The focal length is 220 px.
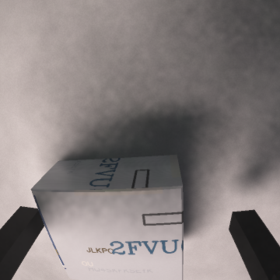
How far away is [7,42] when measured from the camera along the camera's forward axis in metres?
0.11

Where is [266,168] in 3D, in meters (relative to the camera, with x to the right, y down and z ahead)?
(0.080, 0.018, 0.122)

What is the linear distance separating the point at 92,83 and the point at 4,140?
75 mm

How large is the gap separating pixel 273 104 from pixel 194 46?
0.184ft

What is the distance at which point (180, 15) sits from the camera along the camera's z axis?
0.326 ft

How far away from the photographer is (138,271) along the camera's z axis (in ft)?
0.36

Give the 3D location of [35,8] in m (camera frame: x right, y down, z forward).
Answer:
(-0.063, -0.076, 0.103)

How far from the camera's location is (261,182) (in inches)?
4.93

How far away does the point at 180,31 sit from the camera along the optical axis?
0.10 meters

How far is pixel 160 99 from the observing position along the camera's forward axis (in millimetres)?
115

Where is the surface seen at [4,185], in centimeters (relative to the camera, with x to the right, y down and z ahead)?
(-10.4, 3.4, 14.3)

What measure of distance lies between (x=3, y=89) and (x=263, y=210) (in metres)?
0.19

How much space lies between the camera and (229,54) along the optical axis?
0.10m

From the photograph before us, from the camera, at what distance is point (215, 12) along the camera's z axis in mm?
97

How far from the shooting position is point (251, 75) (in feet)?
0.35
